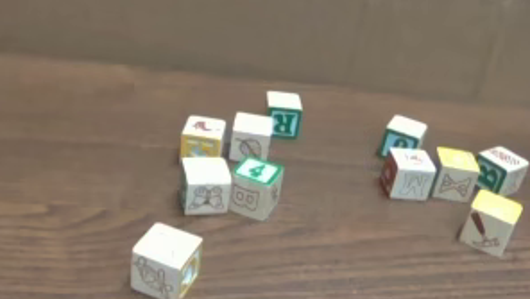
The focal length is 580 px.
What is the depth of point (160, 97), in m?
0.557
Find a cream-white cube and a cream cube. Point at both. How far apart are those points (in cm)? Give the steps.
Cream-white cube: at (167, 249), depth ≈ 32.2 cm
Cream cube: at (493, 217), depth ≈ 39.7 cm
Difference in the image plane ≈ 21.2 cm
Depth difference = 39.7 - 32.2 = 7.5 cm
Straight-line distance = sqrt(difference in the image plane^2 + depth difference^2) = sqrt(21.2^2 + 7.5^2) = 22.5 cm
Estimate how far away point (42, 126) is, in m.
0.481
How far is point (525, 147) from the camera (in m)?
0.563
